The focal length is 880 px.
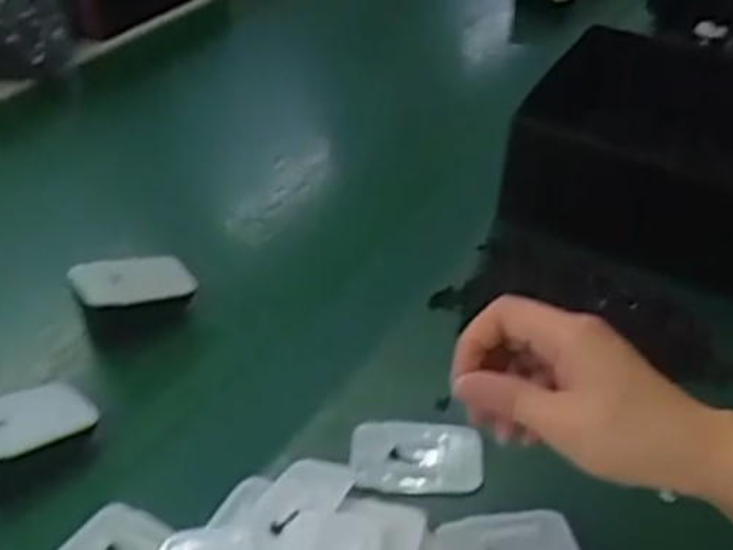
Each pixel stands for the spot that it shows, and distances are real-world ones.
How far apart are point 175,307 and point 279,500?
0.516 feet

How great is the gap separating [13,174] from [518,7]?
51.7 cm

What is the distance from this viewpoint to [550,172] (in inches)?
22.68

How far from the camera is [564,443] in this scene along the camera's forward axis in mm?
380

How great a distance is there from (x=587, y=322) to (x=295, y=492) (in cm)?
16.9

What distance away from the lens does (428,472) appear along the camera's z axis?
465 mm

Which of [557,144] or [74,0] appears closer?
[557,144]

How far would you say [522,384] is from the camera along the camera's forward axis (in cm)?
39.5

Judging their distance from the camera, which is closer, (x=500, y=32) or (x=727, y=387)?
(x=727, y=387)

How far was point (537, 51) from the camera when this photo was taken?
937 mm

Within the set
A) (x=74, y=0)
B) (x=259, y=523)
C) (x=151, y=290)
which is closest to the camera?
(x=259, y=523)

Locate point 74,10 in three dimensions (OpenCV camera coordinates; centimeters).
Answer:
(-26.2, -23.7, 80.4)

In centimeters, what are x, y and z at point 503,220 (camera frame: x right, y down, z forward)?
(9.7, -3.8, 61.8)

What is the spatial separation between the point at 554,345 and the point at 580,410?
0.03m

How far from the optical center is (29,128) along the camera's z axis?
0.81 metres

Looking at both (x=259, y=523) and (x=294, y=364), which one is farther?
(x=294, y=364)

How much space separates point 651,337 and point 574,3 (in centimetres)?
45.4

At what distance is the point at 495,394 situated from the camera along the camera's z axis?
0.40 metres

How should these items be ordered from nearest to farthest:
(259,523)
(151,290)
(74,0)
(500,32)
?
(259,523) → (151,290) → (74,0) → (500,32)

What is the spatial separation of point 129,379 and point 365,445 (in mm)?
169

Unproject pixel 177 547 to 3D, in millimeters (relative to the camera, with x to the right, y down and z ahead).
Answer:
(-89, 128, 419)

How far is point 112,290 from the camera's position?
52.6cm

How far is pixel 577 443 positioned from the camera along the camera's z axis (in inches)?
14.79
